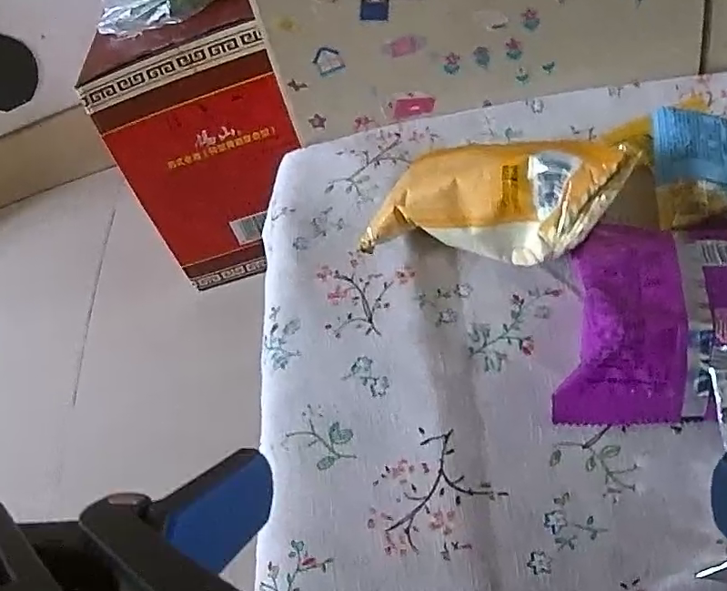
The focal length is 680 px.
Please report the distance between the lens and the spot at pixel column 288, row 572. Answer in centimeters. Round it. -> Approx. 25 centimeters.
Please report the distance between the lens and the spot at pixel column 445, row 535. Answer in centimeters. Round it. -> Approx. 24 centimeters.
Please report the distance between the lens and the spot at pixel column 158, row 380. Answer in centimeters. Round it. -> Approx. 72 centimeters.
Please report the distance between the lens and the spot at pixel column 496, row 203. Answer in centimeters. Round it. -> Approx. 29 centimeters.
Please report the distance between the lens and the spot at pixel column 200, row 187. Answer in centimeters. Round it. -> Approx. 66 centimeters.
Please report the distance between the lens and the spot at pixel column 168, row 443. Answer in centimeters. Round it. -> Approx. 66 centimeters.
